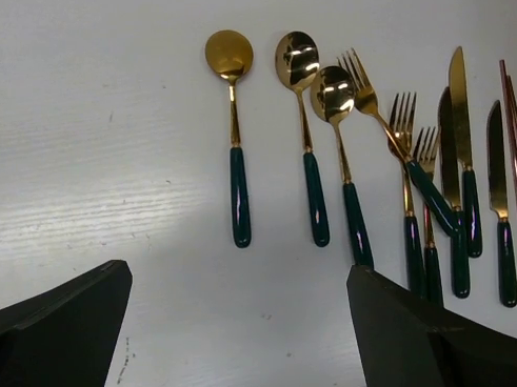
Please estimate how far the gold spoon seen at x=332, y=88 lies ahead of the gripper tips along its pointing axis.
(A) 13.3 in
(B) 6.1 in
(C) 4.1 in
(D) 9.0 in
D
Is the green handle seen at x=316, y=196 located on the left relative to the gripper in this image?
(A) Yes
(B) No
B
Tell me how far into the scene the green handle seen at x=316, y=196 sits, measured from the camera.
(A) 6.8 in
(B) 13.9 in
B
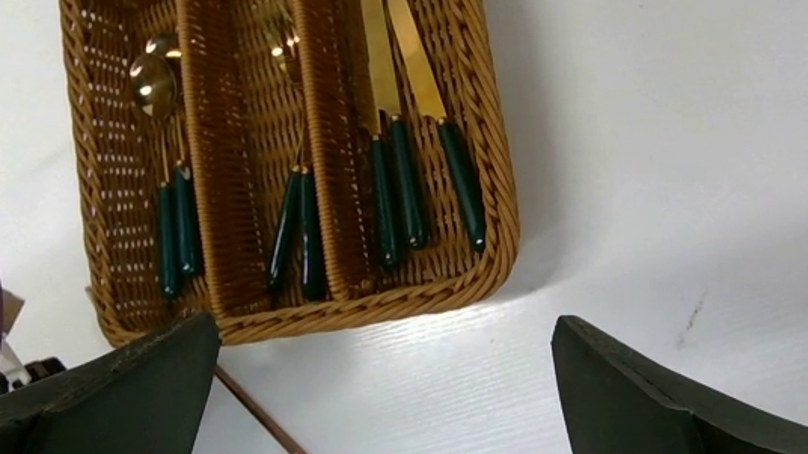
Please estimate how far the chopstick seen at x=282, y=438 lies ahead of the gripper tips along its pointing axis.
(A) 3.4 in
(B) 2.3 in
A
Is the chopstick seen at x=282, y=438 located on the left relative to the gripper in this image?
(A) No
(B) Yes
B
Tell me how far into the scene the knife seen at x=427, y=92 sits, measured from the camera.
(A) 4.4 in
(B) 14.4 in
(C) 7.9 in
B
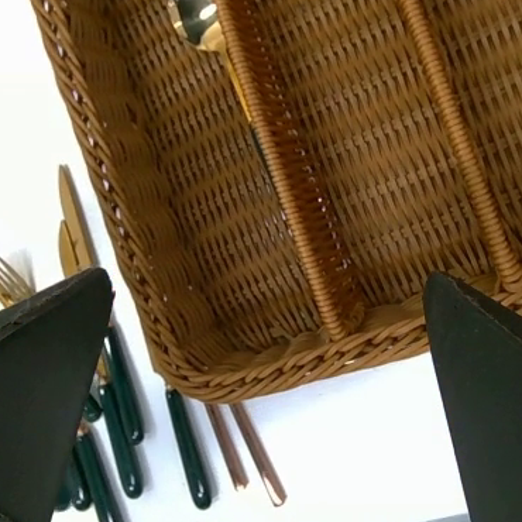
Please estimate how far the divider seen at x=507, y=264 lies ahead of the gripper tips along its pointing axis.
(A) 2.3 in
(B) 3.4 in
A
Is the wicker tray seen at x=478, y=62 located on the left relative to the gripper in this image?
(A) Yes
(B) No
B
Tell me how far into the scene the wicker tray seen at x=478, y=62 sits, measured from the camera.
(A) 6.7 in
(B) 19.6 in
(C) 11.5 in
C
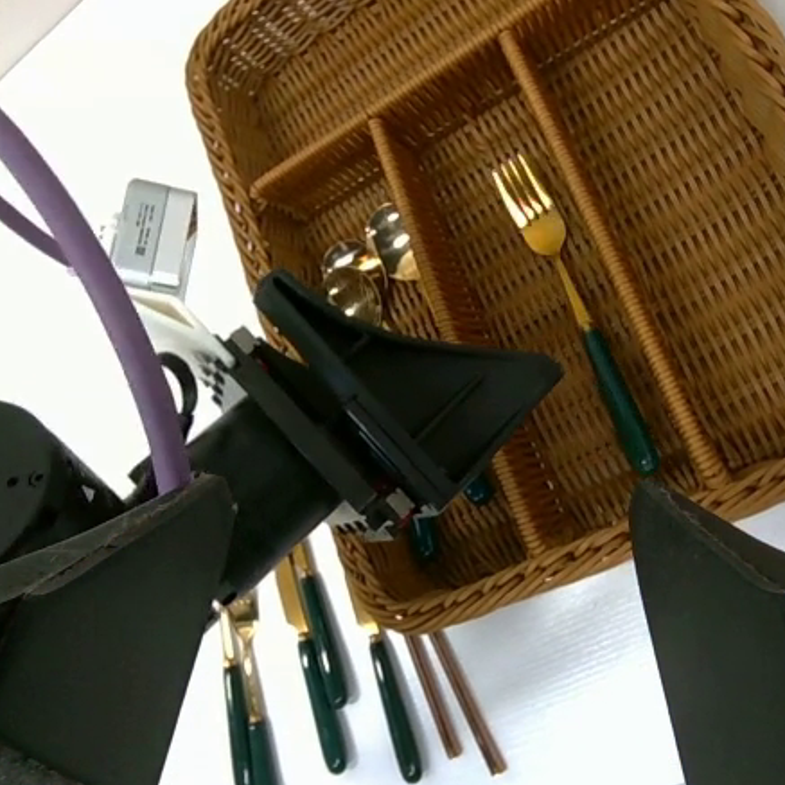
Please estimate how far the divider seen at x=708, y=462 lies ahead of the gripper tips along its pointing axis.
(A) 3.7 in
(B) 5.9 in
(C) 14.8 in
(D) 9.3 in
A
Is the divider seen at x=708, y=462 located on the left relative to the gripper in this image?
(A) Yes
(B) No
B
Tell me how far into the scene the wicker tray seen at x=751, y=282 sits, measured from the camera.
(A) 5.5 in
(B) 8.7 in
(C) 13.8 in
(D) 21.7 in
C
